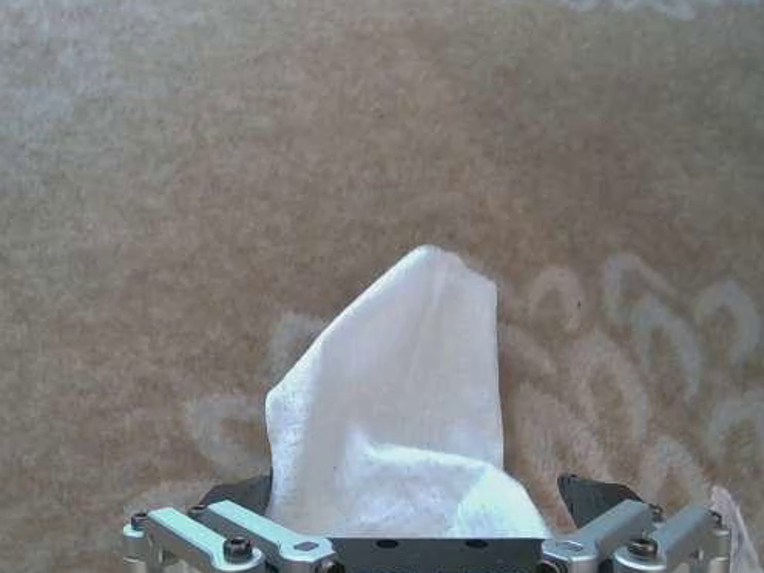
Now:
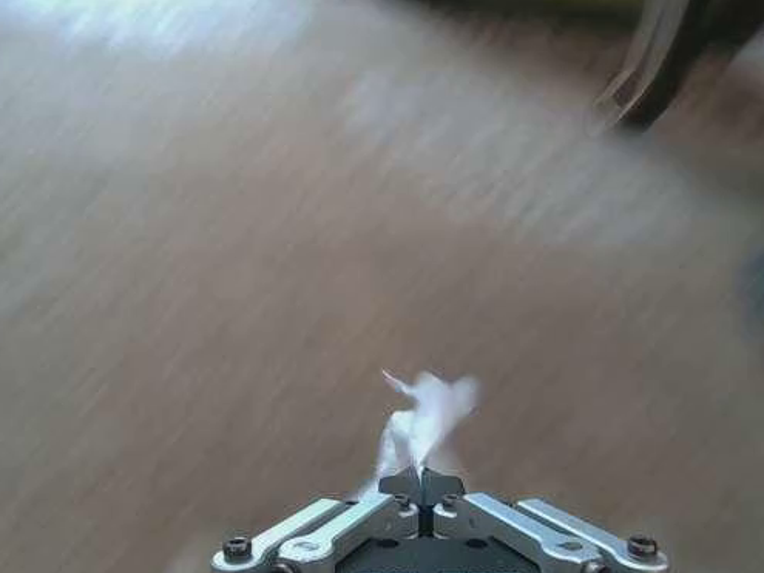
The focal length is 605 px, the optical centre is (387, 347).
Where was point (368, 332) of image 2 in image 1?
[444, 97]
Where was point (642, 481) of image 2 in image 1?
[748, 224]
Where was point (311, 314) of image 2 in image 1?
[382, 83]
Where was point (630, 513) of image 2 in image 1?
[737, 253]
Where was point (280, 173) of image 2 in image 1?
out of view
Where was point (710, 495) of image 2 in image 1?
out of view
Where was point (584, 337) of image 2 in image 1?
[676, 92]
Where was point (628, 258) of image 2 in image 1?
[721, 9]
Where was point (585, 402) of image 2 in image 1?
[682, 154]
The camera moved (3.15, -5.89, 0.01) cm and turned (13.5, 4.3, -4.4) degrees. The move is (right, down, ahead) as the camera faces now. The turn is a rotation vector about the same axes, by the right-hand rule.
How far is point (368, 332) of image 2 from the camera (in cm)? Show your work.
Same point in image 1: (444, 97)
Lens distortion: small
Corrected for the turn = (444, 97) rotated by (-13.5, -4.3, 4.4) degrees = (409, 255)
Disparity in y = 255 − 332 = -77 px
Pixels from centre = 255 − 347 = -92 px
Depth = (focal length × move down − pixels from centre × move ahead) ÷ disparity = (605 × (-5.89) − (-92) × 0.01) ÷ (-77) = (-3563.45 − (-0.92)) ÷ (-77) = -3562.53 ÷ (-77) = 46.3 cm
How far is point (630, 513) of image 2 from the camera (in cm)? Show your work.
Same point in image 1: (737, 253)
Lens distortion: small
Corrected for the turn = (737, 253) rotated by (-13.5, -4.3, 4.4) degrees = (678, 421)
Disparity in y = 421 − 513 = -92 px
Pixels from centre = 421 − 347 = 74 px
Depth = (focal length × move down − pixels from centre × move ahead) ÷ disparity = (605 × (-5.89) − 74 × 0.01) ÷ (-92) = (-3563.45 − 0.74) ÷ (-92) = -3564.19 ÷ (-92) = 38.7 cm
